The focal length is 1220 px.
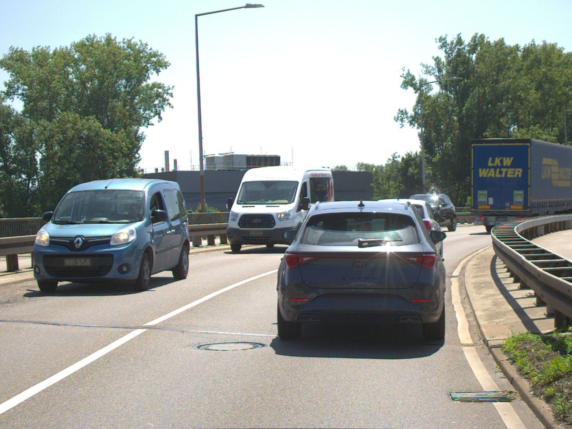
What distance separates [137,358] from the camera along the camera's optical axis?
11654mm

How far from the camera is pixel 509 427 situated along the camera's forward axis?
804cm

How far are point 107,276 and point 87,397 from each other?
9.76m

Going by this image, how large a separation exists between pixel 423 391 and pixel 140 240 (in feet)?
33.8

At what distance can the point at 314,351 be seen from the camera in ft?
39.8

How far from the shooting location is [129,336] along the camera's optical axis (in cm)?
1347

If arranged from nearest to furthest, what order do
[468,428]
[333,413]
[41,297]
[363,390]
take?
1. [468,428]
2. [333,413]
3. [363,390]
4. [41,297]

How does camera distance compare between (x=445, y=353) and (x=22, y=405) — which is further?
(x=445, y=353)

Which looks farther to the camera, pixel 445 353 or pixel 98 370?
pixel 445 353

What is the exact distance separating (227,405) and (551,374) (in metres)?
2.53

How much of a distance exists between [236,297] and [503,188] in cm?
3507

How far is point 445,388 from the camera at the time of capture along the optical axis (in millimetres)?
9776

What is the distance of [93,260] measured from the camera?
62.8ft

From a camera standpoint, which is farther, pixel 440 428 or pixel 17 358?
pixel 17 358

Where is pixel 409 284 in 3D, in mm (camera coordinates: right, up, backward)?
(1160, -653, -11502)

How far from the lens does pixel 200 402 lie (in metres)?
9.37

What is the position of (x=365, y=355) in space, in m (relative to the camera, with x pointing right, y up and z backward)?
(0.77, -1.35, -11.78)

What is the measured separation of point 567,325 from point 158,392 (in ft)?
14.9

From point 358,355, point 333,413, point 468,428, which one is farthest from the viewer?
point 358,355

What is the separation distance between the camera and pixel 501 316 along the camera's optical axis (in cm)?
1456

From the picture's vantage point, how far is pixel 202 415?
28.4 ft

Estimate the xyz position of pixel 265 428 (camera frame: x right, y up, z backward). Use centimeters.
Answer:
(-14, -142, -819)

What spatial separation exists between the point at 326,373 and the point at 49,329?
460 centimetres
